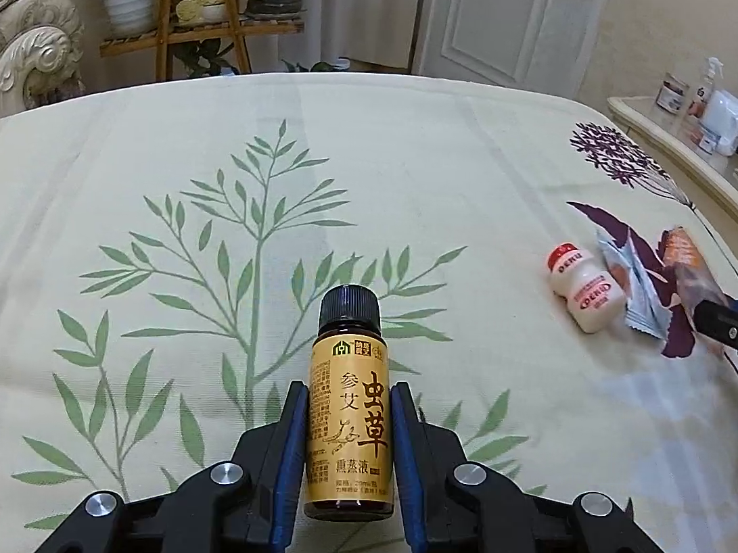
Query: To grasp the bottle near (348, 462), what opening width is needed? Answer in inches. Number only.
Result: 0.8
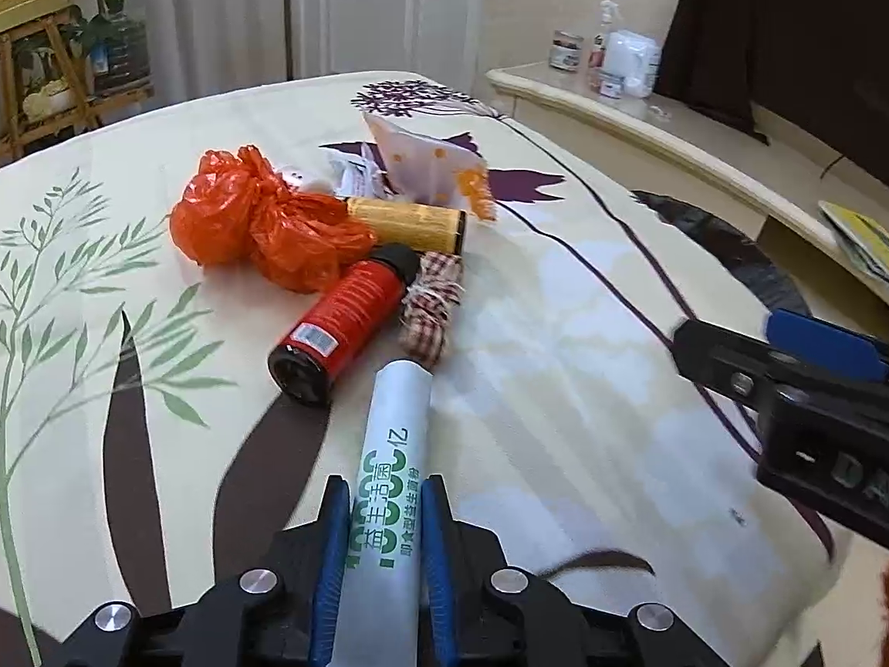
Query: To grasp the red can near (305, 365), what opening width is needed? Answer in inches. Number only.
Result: 0.8
